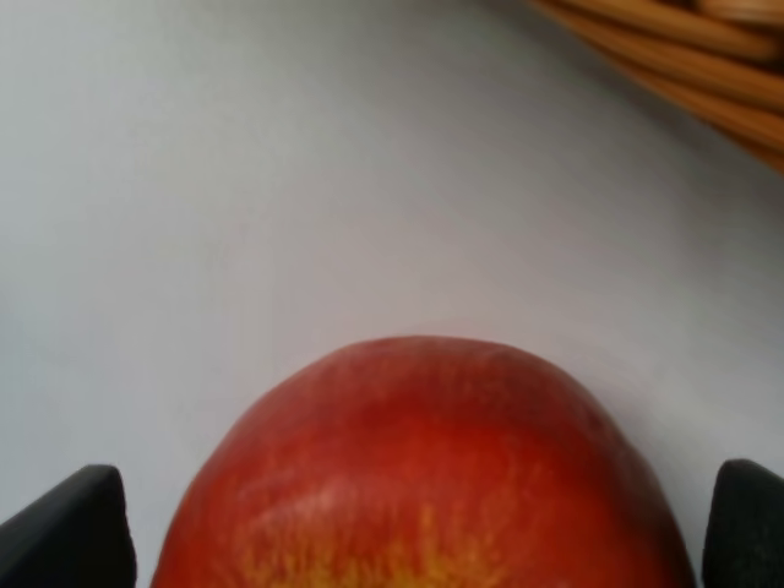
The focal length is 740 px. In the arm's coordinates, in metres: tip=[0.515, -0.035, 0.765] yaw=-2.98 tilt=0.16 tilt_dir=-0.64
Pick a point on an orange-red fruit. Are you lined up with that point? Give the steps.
Orange-red fruit: pixel (414, 462)
Going straight down, the gripper lands at: (420, 388)
Offset right in the image ~ 0.002 m
Offset up in the image ~ 0.017 m (as if seen from straight overhead; perspective puts the point's pixel below the landing spot)
Image right, in the arm's axes = (cos(yaw), sin(yaw)) = (cos(-2.98), sin(-2.98)) = (-0.987, -0.161)
Image up, in the arm's axes = (-sin(yaw), cos(yaw)) = (0.161, -0.987)
Move = offset right * image right + offset up * image up = 0.002 * (-0.987, -0.161) + 0.017 * (0.161, -0.987) = (0.001, -0.017) m
New position = tip + move = (0.515, -0.035) + (0.001, -0.017) = (0.516, -0.052) m
Length of the move = sqrt(0.001**2 + (-0.017)**2) = 0.017 m
Lined up (within 0.02 m)? 0.017 < 0.02, so yes
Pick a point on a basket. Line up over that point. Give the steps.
Basket: pixel (708, 55)
Going straight down, the gripper lands at: (420, 388)
Offset right in the image ~ 0.032 m
Offset up in the image ~ 0.065 m
Image right, in the arm's axes = (cos(yaw), sin(yaw)) = (cos(-2.98), sin(-2.98)) = (-0.987, -0.161)
Image up, in the arm's axes = (-sin(yaw), cos(yaw)) = (0.161, -0.987)
Move = offset right * image right + offset up * image up = 0.032 * (-0.987, -0.161) + 0.065 * (0.161, -0.987) = (-0.021, -0.069) m
New position = tip + move = (0.515, -0.035) + (-0.021, -0.069) = (0.494, -0.104) m
Length of the move = sqrt((-0.021)**2 + (-0.069)**2) = 0.072 m
Lined up already (within 0.02 m)? 0.072 >= 0.02, so no
